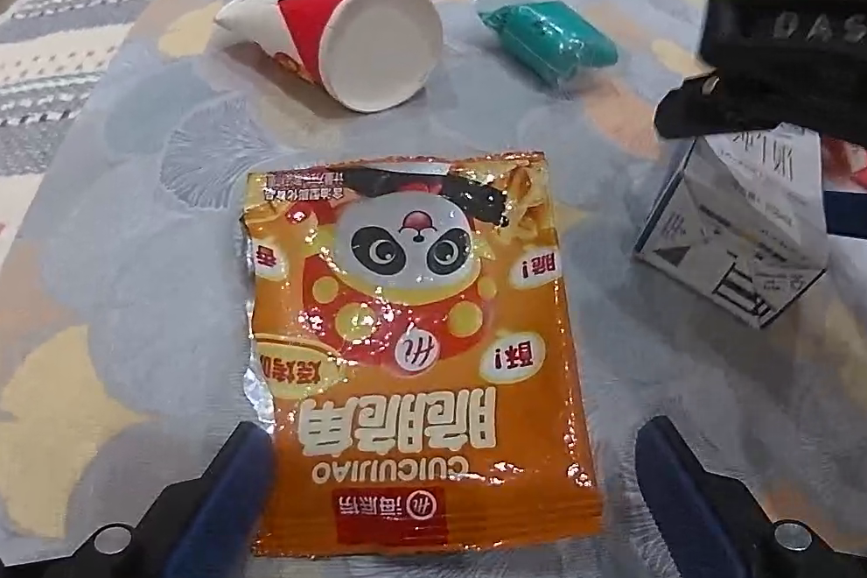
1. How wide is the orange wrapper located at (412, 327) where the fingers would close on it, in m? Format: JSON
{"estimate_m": 0.073}
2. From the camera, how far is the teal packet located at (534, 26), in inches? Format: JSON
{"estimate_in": 8.5}
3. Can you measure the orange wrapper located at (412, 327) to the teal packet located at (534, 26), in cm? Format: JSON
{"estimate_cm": 16.0}
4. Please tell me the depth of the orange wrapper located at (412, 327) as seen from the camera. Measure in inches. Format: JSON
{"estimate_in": 4.8}
